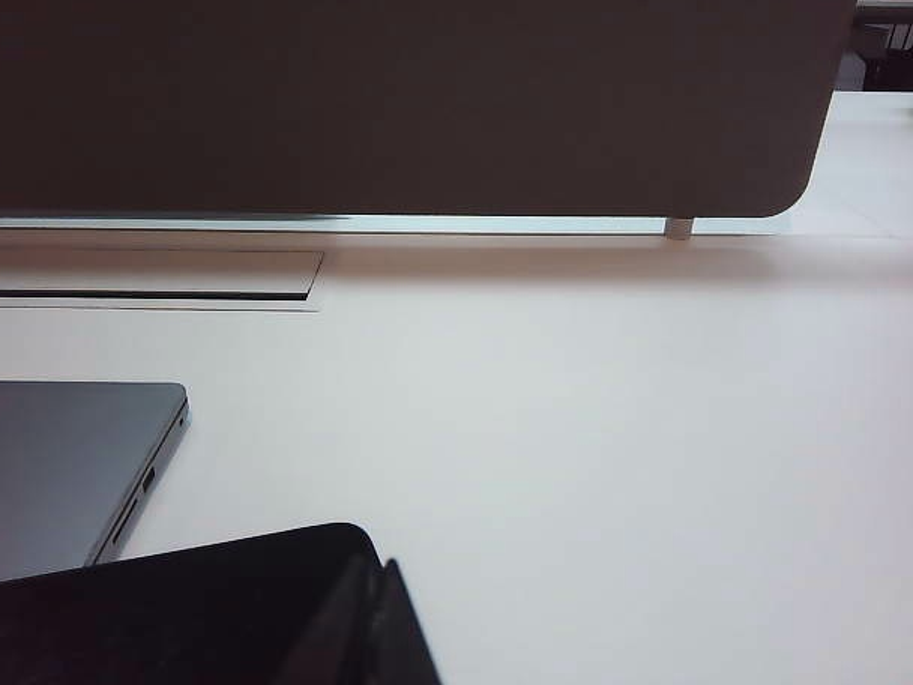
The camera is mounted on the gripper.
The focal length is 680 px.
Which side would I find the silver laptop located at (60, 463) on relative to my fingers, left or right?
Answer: Left
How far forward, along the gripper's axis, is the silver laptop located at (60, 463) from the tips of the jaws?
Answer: 17.4 cm
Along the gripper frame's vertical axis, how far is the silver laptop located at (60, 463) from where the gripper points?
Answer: Down: 14.2 cm
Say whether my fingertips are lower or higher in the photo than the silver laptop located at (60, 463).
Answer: Lower
